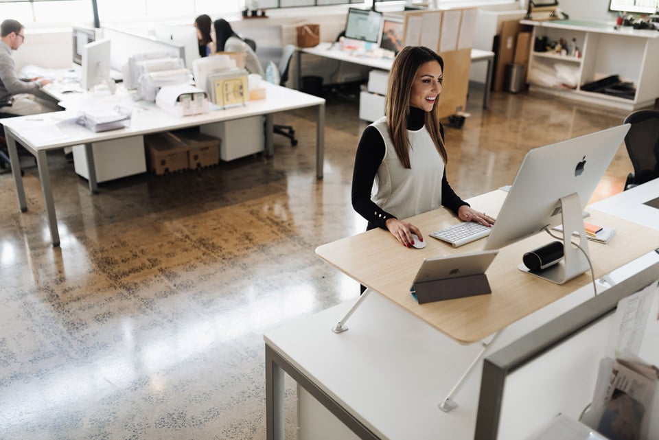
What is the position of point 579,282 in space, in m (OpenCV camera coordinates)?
(0.80, 0.20, 1.94)

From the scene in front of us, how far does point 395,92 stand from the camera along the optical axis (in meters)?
2.32

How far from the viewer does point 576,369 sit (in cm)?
145

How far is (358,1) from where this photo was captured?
8727 mm

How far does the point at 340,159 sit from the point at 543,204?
408 centimetres

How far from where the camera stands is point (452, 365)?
194cm

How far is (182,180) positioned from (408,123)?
3.26 meters

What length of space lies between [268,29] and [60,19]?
2.43 meters

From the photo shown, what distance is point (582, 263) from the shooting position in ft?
6.51

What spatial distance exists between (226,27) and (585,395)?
5.01 metres

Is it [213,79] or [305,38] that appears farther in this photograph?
[305,38]

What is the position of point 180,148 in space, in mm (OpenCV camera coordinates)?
(-1319, -631, 5340)

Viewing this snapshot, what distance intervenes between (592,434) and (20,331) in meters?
2.84

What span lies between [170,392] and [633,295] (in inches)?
81.1

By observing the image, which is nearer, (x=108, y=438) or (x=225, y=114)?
(x=108, y=438)

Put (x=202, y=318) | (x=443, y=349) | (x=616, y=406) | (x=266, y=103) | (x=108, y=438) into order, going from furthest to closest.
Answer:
(x=266, y=103) → (x=202, y=318) → (x=108, y=438) → (x=443, y=349) → (x=616, y=406)

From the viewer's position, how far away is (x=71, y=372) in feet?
9.45

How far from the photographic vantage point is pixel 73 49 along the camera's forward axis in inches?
222

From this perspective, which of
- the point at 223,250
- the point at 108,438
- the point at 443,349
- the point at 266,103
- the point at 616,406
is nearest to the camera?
the point at 616,406

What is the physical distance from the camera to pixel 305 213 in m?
4.66

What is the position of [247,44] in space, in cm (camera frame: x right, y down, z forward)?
(-80, -170, 587)

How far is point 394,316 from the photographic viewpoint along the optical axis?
2180 mm
